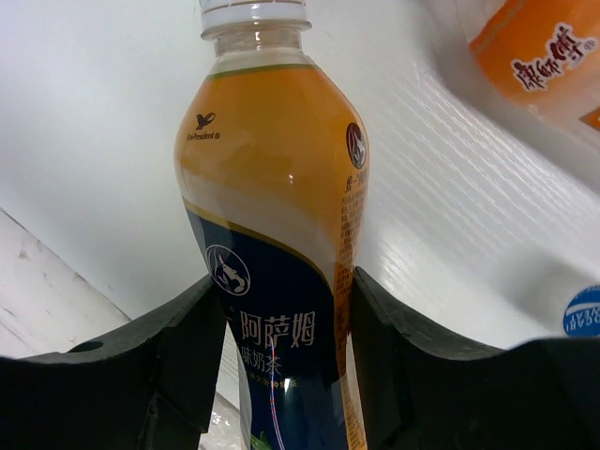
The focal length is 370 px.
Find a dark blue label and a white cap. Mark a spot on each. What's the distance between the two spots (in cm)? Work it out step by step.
Dark blue label: at (276, 297), depth ≈ 10.5 cm
White cap: at (219, 13), depth ≈ 9.6 cm
Difference in the image plane ≈ 7.7 cm
Depth difference = 10.5 − 9.6 = 0.9 cm
Total distance = √(difference in the image plane² + depth difference²) = √(7.7² + 0.9²) = 7.8 cm
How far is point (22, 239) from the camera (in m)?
0.246
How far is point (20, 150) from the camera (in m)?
0.222
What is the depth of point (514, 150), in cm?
15.9
